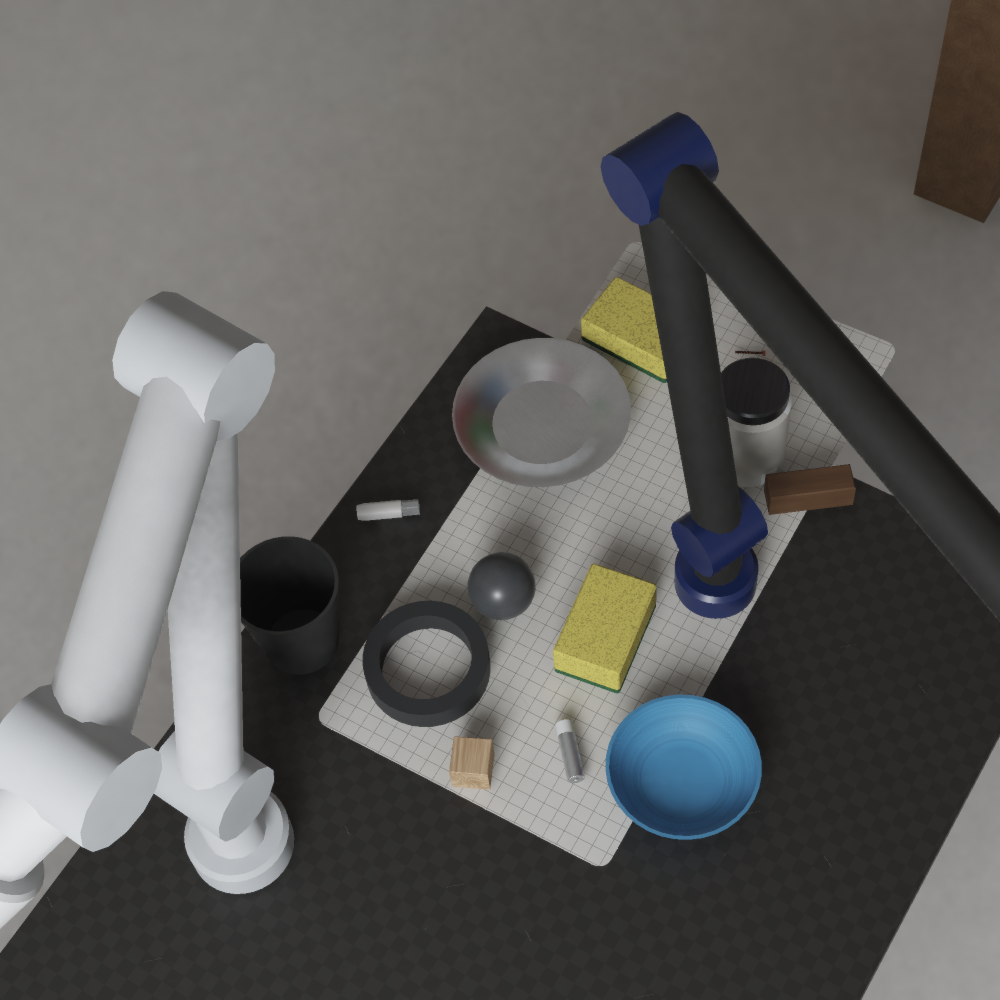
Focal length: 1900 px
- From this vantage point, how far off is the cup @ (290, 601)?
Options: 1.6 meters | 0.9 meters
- 1.6 meters
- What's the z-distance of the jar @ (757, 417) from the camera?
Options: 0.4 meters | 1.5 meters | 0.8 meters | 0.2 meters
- 1.5 meters
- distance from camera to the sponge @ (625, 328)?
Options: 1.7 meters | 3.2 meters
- 1.7 meters
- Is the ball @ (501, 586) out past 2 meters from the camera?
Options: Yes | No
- No
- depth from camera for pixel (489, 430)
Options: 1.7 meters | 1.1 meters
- 1.7 meters
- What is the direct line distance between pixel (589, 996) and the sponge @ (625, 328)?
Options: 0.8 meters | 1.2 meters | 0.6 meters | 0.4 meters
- 0.6 meters
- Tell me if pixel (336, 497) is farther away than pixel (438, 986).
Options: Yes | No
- Yes
